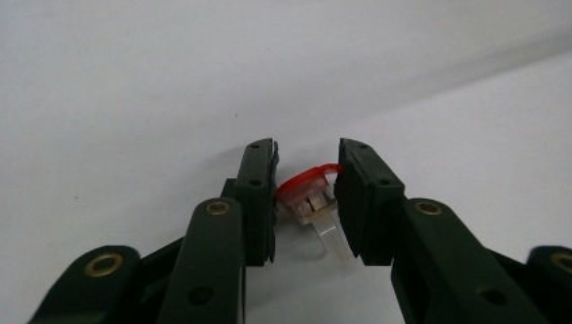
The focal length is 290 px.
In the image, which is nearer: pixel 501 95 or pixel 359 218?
pixel 359 218

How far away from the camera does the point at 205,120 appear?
0.117 meters

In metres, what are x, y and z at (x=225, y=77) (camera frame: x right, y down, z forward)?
(-0.026, -0.036, 0.124)

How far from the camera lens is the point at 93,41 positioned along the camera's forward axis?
0.121m

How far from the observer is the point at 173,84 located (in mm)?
120

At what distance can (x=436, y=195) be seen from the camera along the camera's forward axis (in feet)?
0.398

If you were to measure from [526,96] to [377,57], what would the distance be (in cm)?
7.9

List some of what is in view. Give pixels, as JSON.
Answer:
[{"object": "small red-and-clear plastic clip", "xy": [310, 203]}]

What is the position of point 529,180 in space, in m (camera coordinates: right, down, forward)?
(0.109, 0.008, 0.130)

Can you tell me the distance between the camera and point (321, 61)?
134 mm

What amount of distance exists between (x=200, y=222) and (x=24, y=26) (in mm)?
124

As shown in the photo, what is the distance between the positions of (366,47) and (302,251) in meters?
0.099

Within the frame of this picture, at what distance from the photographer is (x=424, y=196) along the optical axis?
0.395 ft

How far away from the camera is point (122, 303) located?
0.050 metres

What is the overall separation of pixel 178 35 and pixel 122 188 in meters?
0.070

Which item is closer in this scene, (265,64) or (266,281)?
(266,281)

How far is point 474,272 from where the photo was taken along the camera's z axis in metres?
0.052

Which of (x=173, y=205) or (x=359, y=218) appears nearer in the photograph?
(x=359, y=218)
